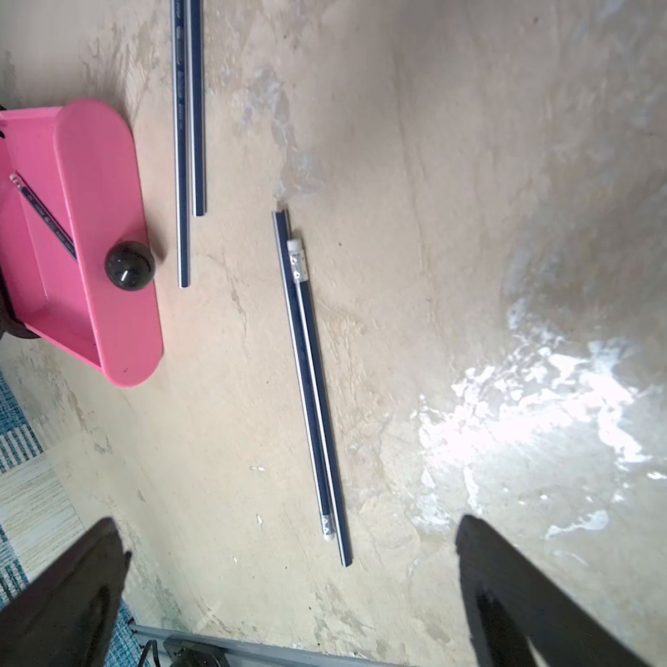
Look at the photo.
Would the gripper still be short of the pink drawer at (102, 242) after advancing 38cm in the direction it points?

No.

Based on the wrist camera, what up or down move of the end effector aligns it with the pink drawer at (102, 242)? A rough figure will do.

Up: 3cm.

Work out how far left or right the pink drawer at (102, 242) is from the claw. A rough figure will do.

Left: 12cm.

